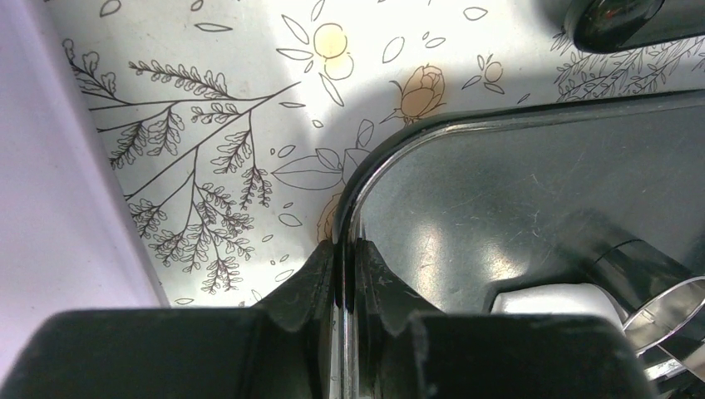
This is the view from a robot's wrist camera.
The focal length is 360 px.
1. What's the z-distance of the spot at pixel 446,61 from the camera?
(A) 0.124 meters
(B) 0.059 meters
(C) 0.259 meters
(D) 0.540 meters
A
2. What distance is the spot at pixel 153,214 from the camera at?
(A) 0.119 meters
(B) 0.218 meters
A
3. Is the spot at pixel 642,258 nearer than 0.5 meters to the camera or not?
(A) Yes
(B) No
A
4. How much distance separates the camera from the spot at pixel 370,256?
(A) 0.080 meters
(B) 0.055 meters
(C) 0.116 meters
C
